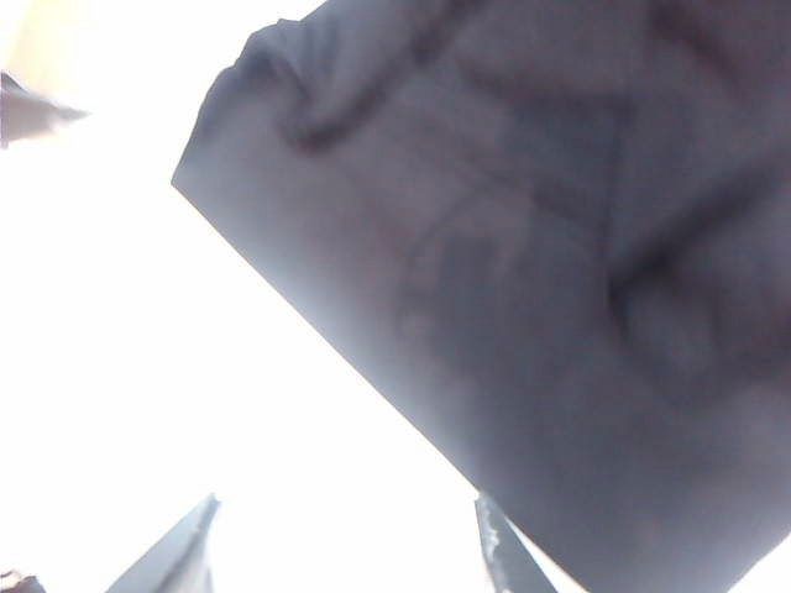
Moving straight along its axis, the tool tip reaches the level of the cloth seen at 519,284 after 19.3 centimeters.
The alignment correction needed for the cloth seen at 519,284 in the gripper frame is 6.6 centimeters right and 6.8 centimeters down.
